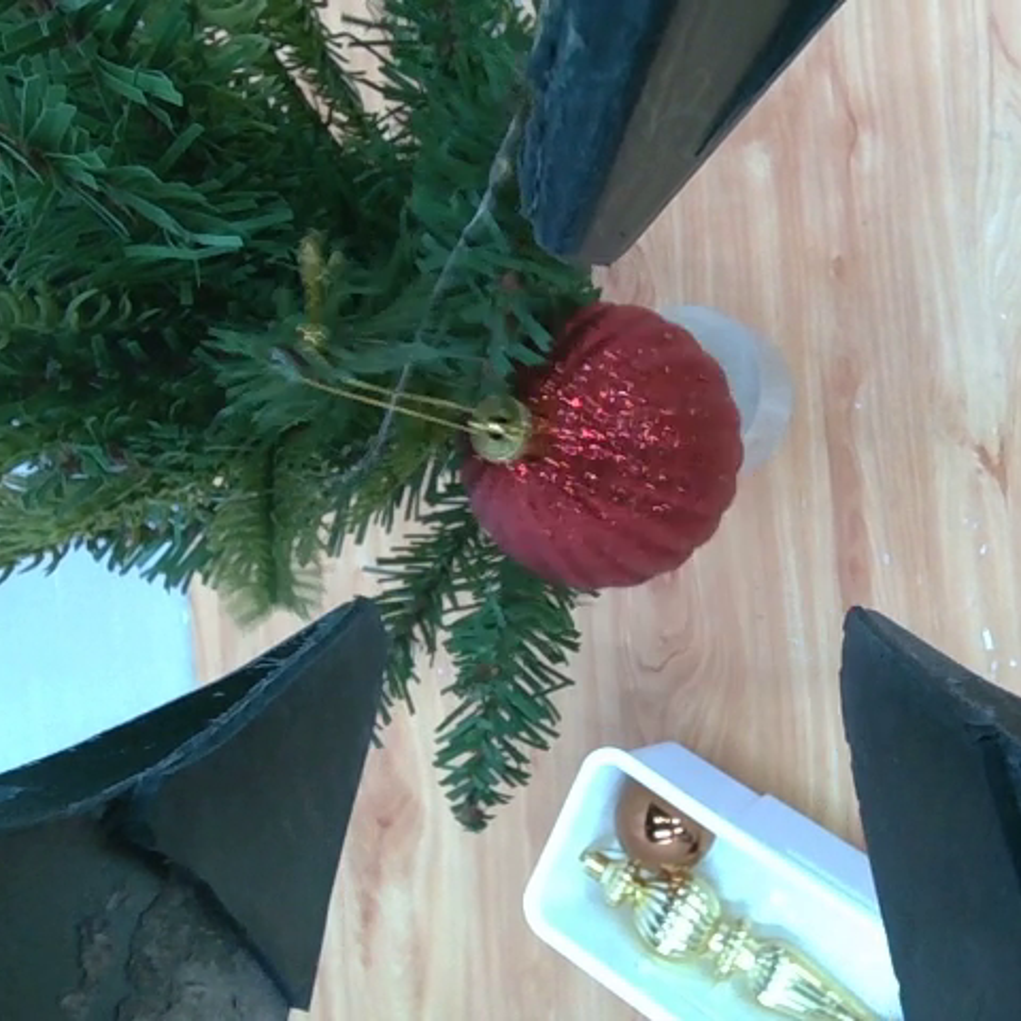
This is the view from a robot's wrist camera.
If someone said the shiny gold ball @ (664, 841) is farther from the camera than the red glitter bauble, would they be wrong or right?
Right
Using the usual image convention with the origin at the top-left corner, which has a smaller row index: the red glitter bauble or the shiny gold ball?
The red glitter bauble
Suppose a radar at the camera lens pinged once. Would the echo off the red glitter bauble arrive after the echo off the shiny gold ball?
No
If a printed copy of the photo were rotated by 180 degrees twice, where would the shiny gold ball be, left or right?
Right
